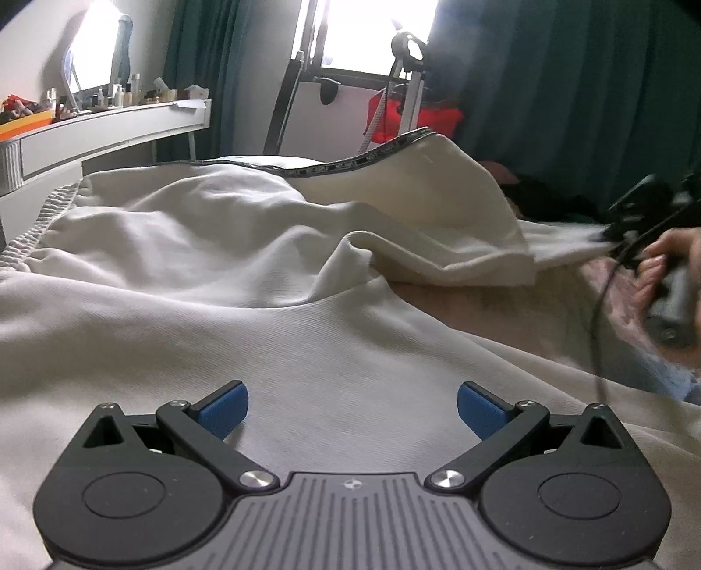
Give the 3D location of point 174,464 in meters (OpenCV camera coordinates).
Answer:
(-0.040, 0.035, 0.059)

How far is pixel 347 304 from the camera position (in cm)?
20.5

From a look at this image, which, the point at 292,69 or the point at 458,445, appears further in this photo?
the point at 292,69

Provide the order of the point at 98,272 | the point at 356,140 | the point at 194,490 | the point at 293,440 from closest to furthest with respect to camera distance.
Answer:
the point at 194,490
the point at 293,440
the point at 98,272
the point at 356,140

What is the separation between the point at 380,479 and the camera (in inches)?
2.42

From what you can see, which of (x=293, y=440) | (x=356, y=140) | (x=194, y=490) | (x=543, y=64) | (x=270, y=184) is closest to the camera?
(x=194, y=490)

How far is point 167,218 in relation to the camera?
263 millimetres

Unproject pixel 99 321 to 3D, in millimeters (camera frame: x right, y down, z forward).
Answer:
(-137, 7, 136)

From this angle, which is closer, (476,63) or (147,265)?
(147,265)

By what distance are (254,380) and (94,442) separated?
0.317 feet

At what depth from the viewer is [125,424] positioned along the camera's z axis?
71 mm

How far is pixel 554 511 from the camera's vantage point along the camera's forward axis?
4.4 cm

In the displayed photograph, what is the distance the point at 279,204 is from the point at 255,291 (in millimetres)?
106

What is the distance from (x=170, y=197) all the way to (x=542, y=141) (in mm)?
1556

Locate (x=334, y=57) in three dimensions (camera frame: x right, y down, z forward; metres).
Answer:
(-0.105, -1.339, 1.364)

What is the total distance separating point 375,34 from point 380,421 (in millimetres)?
1822

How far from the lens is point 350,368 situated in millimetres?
178

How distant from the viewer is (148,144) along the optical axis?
4.630 ft

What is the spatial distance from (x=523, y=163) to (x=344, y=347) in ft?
5.006

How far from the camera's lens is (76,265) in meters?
0.191

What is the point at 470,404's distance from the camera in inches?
4.90

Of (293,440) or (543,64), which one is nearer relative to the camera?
(293,440)

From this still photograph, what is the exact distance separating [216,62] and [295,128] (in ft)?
2.062
